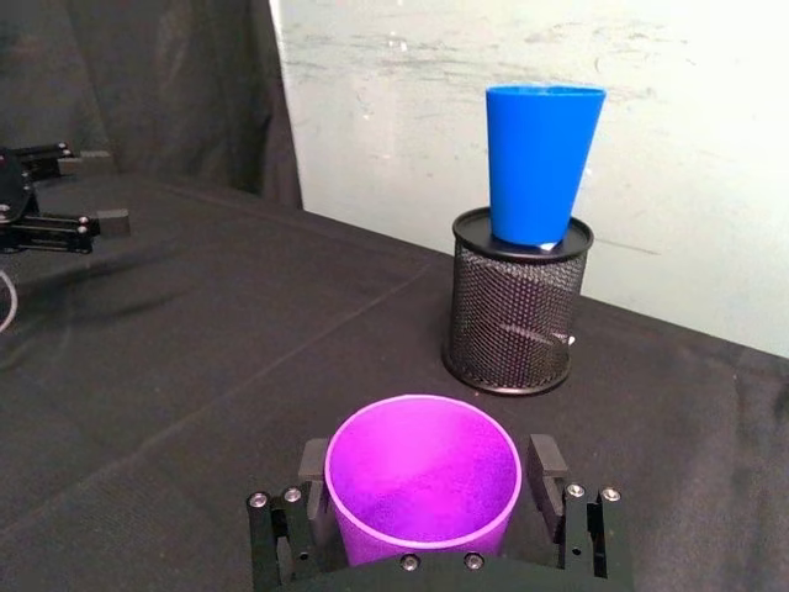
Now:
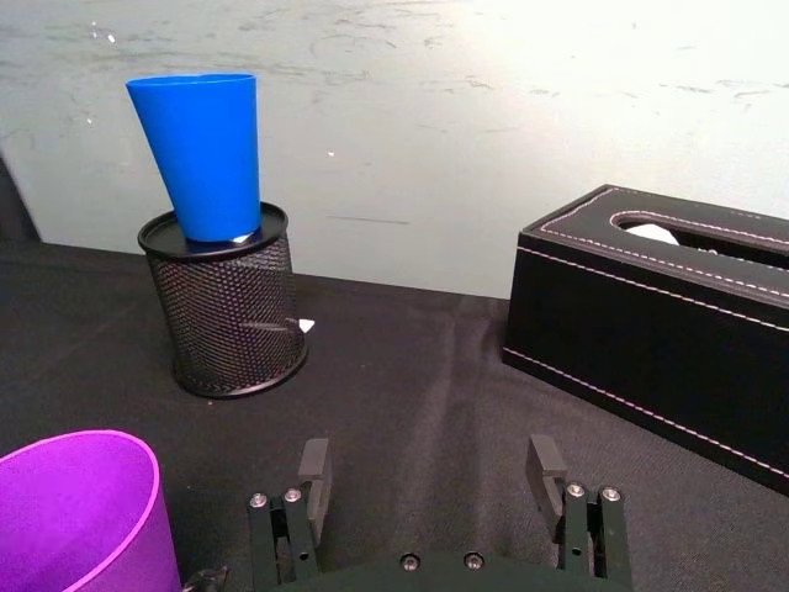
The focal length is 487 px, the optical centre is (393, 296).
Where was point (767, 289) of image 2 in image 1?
out of view
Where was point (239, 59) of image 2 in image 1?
[517, 70]
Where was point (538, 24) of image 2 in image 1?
out of view
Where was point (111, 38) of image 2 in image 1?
[404, 47]
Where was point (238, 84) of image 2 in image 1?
[586, 99]
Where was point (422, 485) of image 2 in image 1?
[705, 544]
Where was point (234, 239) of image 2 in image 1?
[541, 246]
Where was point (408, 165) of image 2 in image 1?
[677, 192]
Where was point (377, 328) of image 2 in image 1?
[643, 361]
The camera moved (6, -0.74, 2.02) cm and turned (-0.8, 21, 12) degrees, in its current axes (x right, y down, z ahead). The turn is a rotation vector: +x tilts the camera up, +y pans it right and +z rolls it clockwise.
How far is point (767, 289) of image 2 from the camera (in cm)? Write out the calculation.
In image 1: out of view, so can't triangulate
Depth by eye ≈ 22.1 cm
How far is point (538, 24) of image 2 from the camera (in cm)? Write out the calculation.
In image 1: out of view, so can't triangulate
Depth by eye ≈ 52.3 cm
